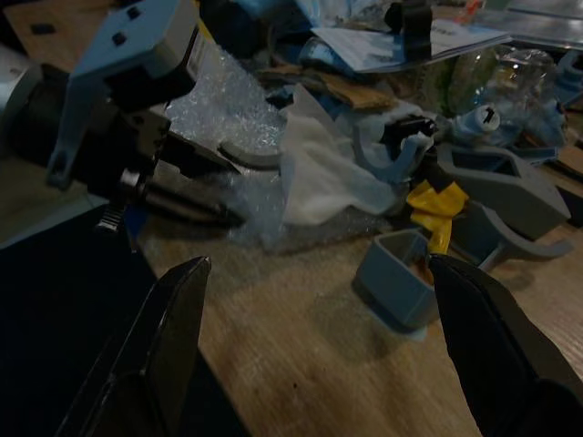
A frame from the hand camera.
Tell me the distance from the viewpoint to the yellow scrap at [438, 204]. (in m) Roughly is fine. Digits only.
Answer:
0.21
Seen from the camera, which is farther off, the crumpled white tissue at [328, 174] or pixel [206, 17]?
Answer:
pixel [206, 17]
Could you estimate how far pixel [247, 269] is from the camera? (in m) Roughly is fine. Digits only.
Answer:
0.23
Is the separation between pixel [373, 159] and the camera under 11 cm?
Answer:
no
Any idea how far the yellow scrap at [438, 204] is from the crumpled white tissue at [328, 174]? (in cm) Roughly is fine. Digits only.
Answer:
7
